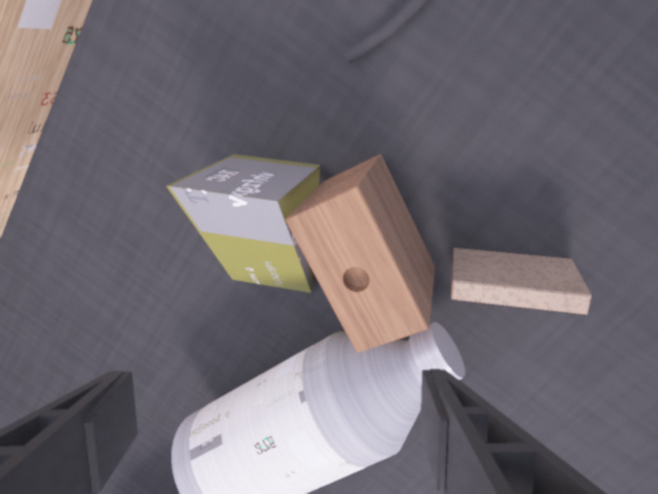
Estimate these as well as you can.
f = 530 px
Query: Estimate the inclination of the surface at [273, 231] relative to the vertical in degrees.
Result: 46 deg
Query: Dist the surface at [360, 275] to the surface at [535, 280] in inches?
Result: 3 in
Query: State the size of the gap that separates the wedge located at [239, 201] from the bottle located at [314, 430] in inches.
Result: 1 in
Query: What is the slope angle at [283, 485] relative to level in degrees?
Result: 18 deg
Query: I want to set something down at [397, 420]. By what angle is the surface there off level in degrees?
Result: 41 deg
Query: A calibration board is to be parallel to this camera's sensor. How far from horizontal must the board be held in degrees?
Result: 24 deg
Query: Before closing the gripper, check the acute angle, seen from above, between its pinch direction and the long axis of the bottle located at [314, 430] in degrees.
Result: 36 deg
